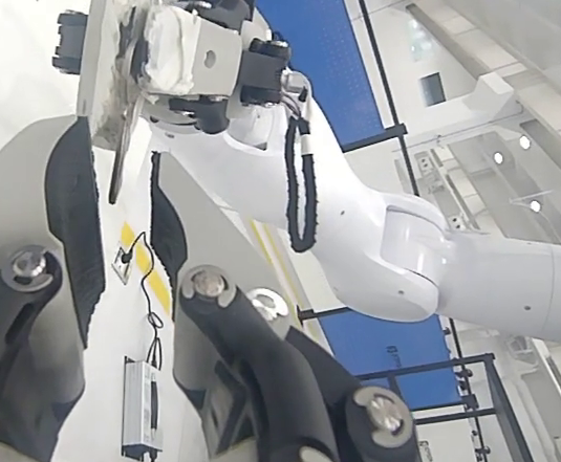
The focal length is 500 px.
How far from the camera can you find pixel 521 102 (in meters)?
6.92

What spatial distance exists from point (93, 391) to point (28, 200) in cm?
148.2

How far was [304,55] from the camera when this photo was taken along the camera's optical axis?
302.2 centimetres

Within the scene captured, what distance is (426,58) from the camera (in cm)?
734.0

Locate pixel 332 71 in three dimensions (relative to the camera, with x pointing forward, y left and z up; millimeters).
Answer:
(3094, -319, 953)

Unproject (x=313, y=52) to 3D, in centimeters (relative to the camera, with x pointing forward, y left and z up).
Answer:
(301.3, -20.3, 105.1)

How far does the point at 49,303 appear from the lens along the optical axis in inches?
3.06

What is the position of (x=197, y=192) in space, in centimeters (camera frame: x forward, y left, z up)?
(11.5, 1.8, 0.9)

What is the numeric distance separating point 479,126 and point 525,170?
75.2 centimetres

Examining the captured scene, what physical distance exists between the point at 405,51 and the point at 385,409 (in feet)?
25.89

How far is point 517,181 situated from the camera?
22.992 feet

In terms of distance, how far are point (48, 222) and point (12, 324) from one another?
0.02 m

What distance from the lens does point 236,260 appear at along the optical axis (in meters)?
0.10

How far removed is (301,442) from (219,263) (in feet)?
0.12

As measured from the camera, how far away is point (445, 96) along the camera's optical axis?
730.7 centimetres

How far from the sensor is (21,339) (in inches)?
2.91

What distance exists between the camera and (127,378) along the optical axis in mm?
1584
